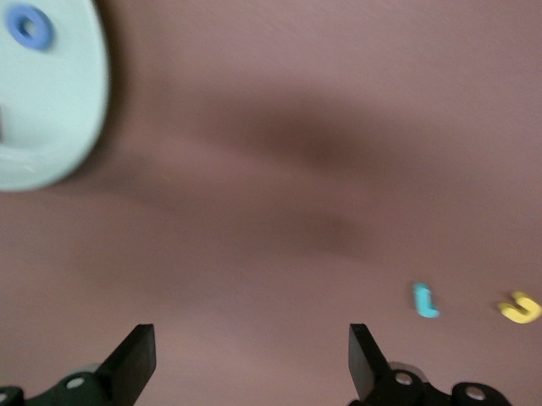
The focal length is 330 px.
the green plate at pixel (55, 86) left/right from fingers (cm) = left: 13.6
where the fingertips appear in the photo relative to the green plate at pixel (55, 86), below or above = below
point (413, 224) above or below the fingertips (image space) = above
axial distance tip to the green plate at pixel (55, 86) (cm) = 6.6
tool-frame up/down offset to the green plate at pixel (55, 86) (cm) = up: 13.8
